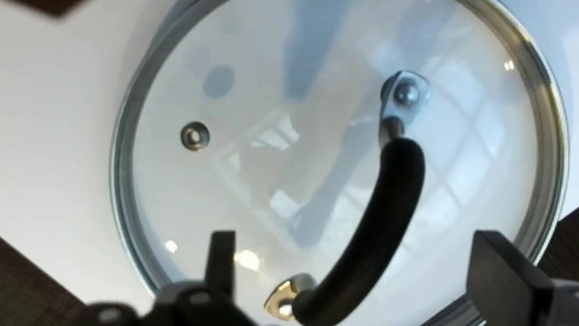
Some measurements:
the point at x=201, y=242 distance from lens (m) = 0.231
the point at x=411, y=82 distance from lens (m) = 0.207
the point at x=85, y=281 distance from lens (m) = 0.230
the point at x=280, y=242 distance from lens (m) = 0.235
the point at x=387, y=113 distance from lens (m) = 0.209
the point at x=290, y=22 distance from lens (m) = 0.207
